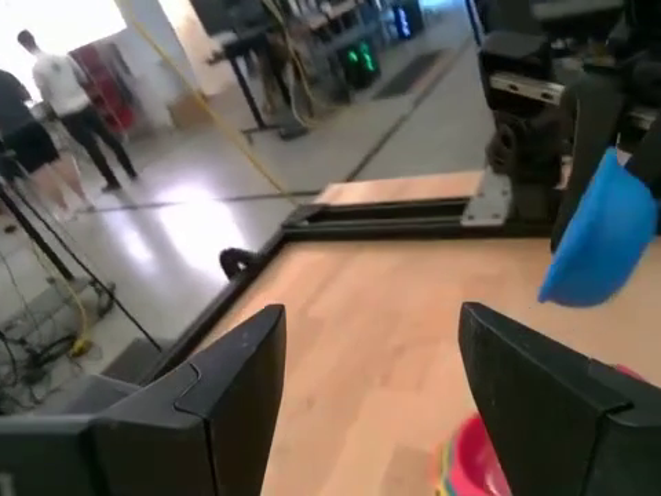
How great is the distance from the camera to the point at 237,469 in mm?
71

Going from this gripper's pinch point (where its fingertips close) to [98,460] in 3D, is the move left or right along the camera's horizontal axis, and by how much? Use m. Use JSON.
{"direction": "left", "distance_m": 0.031}

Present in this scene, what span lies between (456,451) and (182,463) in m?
0.250

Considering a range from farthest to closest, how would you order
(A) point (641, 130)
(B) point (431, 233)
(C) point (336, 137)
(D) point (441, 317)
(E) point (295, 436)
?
(C) point (336, 137), (B) point (431, 233), (D) point (441, 317), (E) point (295, 436), (A) point (641, 130)

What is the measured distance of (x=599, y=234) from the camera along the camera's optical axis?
14.2 cm

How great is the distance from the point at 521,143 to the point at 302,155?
3531 millimetres

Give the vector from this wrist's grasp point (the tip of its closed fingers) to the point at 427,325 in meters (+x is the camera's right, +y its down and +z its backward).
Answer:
(0.088, 0.060, -0.346)

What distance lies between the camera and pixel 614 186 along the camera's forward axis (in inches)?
5.74

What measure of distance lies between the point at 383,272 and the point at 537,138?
230mm

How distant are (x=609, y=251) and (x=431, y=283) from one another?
369mm

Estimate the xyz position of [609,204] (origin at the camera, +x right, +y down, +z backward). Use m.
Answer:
(0.090, -0.014, -0.143)

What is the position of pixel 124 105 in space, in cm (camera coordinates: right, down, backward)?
(-236.4, -163.8, -513.4)

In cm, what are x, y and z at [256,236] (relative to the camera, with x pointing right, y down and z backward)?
(-47.9, -7.6, -291.9)

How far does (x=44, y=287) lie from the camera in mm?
3147

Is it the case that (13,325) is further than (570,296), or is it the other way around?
(13,325)

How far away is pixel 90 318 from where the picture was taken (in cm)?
278.6

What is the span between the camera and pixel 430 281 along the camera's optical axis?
51.1 cm

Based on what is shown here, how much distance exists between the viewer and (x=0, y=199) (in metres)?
2.559

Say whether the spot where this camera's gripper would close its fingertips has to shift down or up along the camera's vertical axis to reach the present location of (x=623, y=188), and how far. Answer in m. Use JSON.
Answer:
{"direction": "up", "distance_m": 0.040}

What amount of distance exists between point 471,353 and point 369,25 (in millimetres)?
5504

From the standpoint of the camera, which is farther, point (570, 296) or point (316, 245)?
point (316, 245)

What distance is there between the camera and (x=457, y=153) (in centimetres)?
281.5

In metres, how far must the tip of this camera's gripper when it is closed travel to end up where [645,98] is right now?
0.193

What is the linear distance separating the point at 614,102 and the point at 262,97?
4870 millimetres

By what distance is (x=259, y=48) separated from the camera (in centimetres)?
430.1

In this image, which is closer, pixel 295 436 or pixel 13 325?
pixel 295 436

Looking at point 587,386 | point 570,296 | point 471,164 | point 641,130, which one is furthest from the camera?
point 471,164
